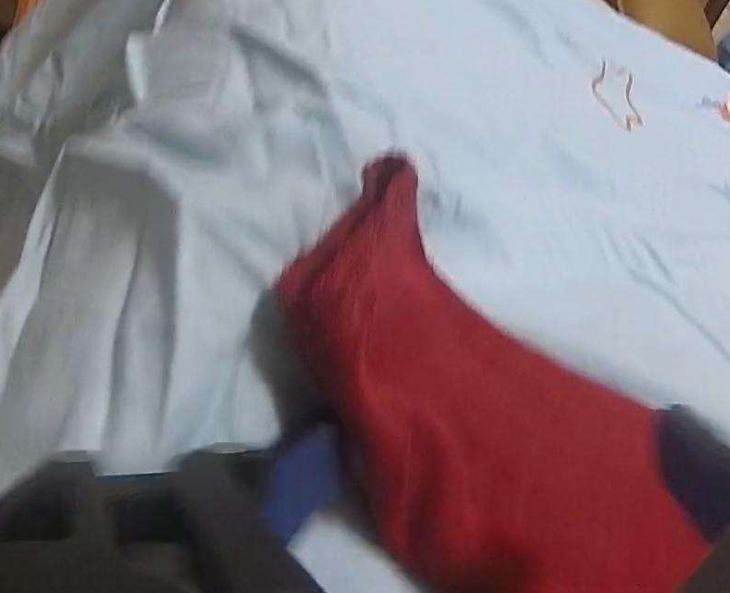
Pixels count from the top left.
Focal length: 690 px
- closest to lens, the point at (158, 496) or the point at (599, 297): point at (158, 496)
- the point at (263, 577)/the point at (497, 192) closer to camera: point at (263, 577)
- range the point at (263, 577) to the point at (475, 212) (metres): 0.231
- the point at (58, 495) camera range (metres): 0.089
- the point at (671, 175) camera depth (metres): 0.496
